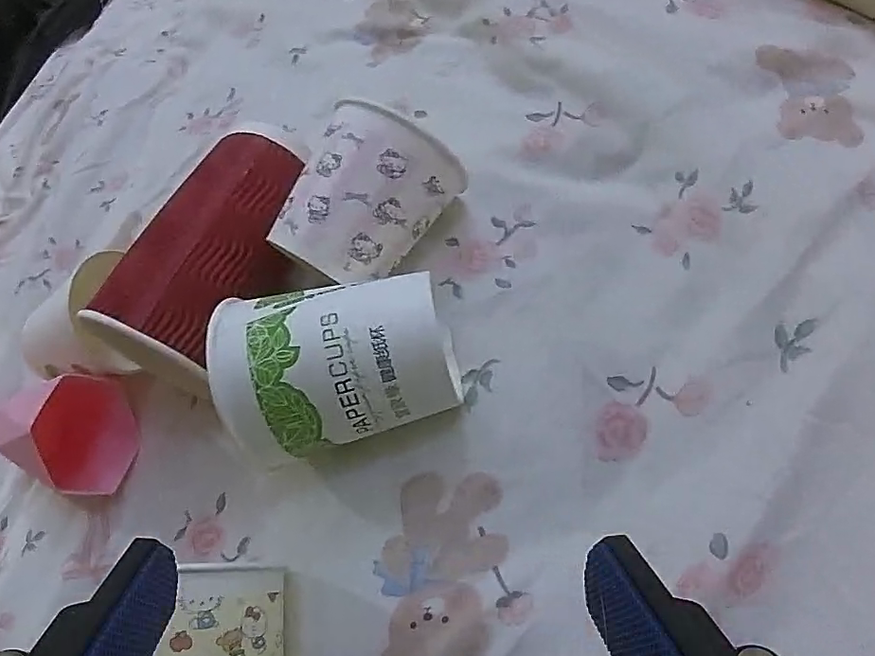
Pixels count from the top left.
Question: If the photo were cut vertically halfway between the red ribbed cup near column 205, row 269 and the pink-print cup near column 375, row 194, would the pink-print cup near column 375, row 194 be on the left or right piece?
Answer: Right

Question: Assuming grippers parked at each side edge of the image and the closer one picks things up, will the right gripper pick up the red ribbed cup near column 205, row 269?
Answer: No

